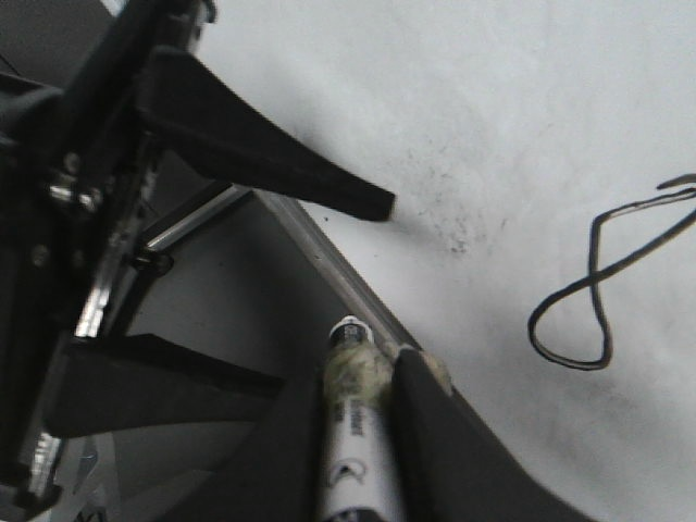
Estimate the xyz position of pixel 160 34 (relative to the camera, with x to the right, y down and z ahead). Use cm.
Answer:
(-5.7, -6.4, 16.0)

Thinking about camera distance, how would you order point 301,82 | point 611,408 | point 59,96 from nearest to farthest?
point 59,96, point 611,408, point 301,82

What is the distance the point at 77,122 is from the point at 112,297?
5.4 centimetres

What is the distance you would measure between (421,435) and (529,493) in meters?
0.018

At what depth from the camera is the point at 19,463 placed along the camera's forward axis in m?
0.147

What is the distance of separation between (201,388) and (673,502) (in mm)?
163

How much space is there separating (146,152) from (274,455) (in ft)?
0.385

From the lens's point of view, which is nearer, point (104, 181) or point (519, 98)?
point (104, 181)

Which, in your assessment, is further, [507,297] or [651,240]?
[507,297]

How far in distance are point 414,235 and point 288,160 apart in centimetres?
10.7

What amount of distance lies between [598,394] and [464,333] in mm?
57

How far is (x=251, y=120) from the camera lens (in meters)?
0.145

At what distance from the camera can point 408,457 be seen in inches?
2.99

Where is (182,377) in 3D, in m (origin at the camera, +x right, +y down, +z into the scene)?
(-0.044, 0.033, 0.139)

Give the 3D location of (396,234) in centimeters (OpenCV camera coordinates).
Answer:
(2.1, -0.7, 24.9)

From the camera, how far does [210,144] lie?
143mm

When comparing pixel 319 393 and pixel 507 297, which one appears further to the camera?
pixel 507 297

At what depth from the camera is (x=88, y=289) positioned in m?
0.157

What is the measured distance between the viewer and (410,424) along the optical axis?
0.082m

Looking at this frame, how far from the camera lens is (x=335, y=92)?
0.852 feet

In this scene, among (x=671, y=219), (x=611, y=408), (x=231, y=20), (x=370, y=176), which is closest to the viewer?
(x=671, y=219)

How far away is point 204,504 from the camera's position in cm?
6.5

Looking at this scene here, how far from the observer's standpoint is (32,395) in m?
0.144
